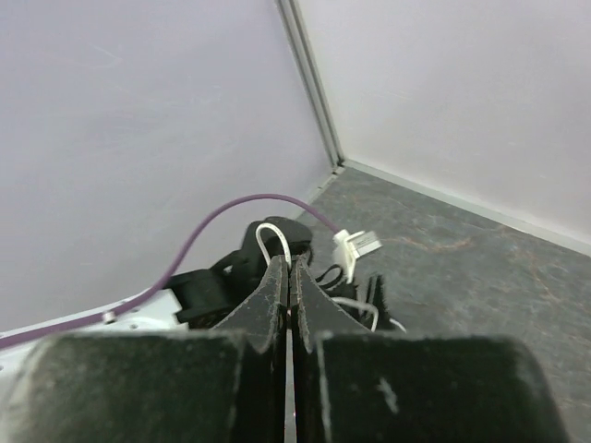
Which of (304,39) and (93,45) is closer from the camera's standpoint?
(93,45)

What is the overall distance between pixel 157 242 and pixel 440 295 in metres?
0.529

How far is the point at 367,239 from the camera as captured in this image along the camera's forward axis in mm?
463

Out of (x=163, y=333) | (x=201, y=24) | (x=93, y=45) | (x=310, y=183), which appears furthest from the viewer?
(x=310, y=183)

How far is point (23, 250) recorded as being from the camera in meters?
0.552

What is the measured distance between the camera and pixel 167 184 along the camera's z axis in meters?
0.673

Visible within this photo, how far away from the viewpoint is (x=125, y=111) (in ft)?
1.883

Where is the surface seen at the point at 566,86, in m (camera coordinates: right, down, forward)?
(0.348, -0.173, 0.456)

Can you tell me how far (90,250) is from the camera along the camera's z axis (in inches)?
24.53

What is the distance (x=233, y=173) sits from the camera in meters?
0.763

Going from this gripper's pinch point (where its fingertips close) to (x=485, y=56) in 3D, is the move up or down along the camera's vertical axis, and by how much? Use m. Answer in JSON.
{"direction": "up", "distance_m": 0.251}

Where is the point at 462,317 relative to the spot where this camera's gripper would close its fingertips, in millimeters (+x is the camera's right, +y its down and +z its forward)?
(270, 133, 421)

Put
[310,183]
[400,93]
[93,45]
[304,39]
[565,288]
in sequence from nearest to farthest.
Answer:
[93,45]
[565,288]
[400,93]
[304,39]
[310,183]

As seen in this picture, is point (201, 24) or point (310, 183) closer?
point (201, 24)

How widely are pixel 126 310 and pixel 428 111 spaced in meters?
0.574

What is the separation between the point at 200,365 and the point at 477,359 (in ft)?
0.086

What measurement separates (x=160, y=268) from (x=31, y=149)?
12.40 inches

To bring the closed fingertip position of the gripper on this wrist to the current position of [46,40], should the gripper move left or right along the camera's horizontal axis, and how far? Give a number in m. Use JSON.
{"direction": "left", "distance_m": 0.328}

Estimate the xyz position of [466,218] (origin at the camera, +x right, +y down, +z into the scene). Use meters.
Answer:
(0.329, -0.007, 0.684)

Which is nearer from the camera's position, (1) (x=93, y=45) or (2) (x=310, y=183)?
(1) (x=93, y=45)

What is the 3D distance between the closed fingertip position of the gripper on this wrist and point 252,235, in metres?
0.233

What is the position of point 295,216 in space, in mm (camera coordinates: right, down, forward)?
(3, -13, 846)

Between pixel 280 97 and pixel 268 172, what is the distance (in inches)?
6.50

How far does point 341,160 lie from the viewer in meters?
0.938

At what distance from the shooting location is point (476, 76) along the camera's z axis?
20.88 inches

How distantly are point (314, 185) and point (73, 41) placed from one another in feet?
1.936

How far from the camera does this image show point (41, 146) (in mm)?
517
